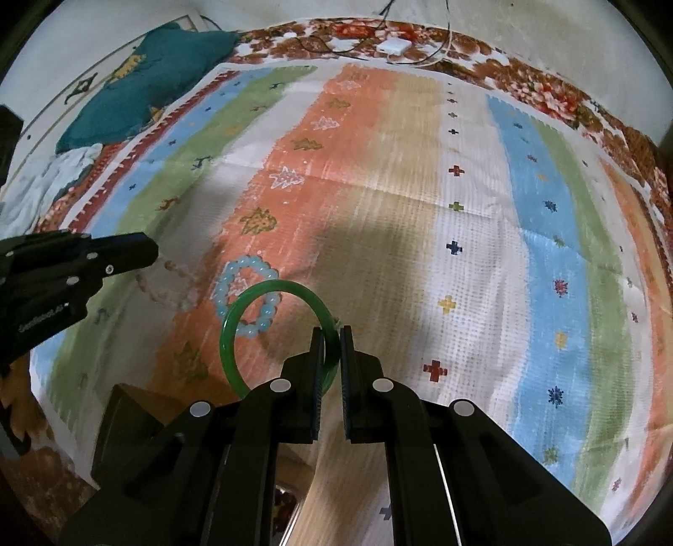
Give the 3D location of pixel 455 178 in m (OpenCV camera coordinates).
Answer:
(0.145, -0.117, 0.273)

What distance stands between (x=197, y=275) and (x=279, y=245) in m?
0.087

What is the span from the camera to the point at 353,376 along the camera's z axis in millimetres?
85

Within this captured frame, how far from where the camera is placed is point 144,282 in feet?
0.735

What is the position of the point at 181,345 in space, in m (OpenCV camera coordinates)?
(-0.137, 0.062, 0.195)

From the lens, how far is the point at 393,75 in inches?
16.58

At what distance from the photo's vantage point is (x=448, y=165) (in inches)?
11.23

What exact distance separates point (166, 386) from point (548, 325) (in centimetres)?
36.3

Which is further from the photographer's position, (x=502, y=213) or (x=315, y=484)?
(x=502, y=213)

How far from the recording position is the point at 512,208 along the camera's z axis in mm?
249

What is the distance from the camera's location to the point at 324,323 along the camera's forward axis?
12.5 centimetres

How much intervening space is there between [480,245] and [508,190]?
0.374 feet

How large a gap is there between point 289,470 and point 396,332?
13.8cm

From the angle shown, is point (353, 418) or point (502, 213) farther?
point (502, 213)

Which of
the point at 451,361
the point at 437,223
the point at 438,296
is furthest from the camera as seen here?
the point at 437,223

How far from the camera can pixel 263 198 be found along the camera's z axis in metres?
0.268

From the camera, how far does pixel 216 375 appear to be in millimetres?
184

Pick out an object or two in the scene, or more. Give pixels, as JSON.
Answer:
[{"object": "wooden box", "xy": [126, 424]}, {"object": "green bangle", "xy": [253, 336]}]
